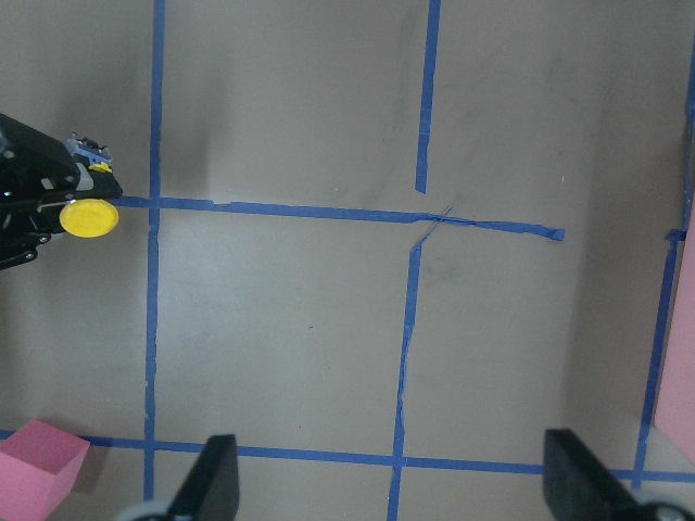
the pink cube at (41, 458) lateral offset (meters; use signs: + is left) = +0.288
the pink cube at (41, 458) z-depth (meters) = 0.446
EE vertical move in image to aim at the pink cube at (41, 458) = down
